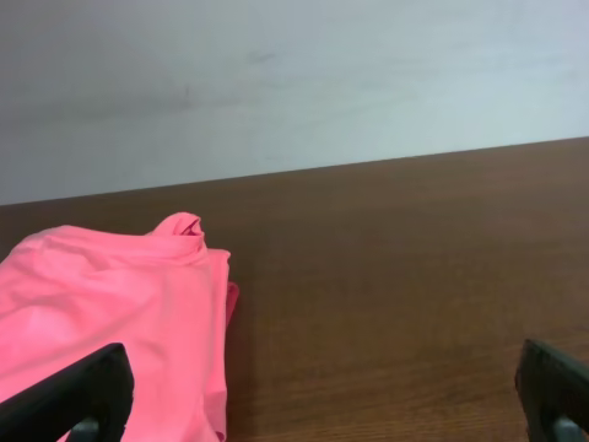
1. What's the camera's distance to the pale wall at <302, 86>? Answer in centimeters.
56.4 centimeters
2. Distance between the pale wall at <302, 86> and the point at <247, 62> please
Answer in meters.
0.081 meters
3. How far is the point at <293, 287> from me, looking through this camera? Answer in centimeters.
38.0 centimeters
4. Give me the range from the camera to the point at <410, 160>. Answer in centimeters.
60.3 centimeters
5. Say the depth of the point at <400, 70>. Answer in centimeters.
55.2 centimeters
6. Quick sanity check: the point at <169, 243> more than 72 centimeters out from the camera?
nope
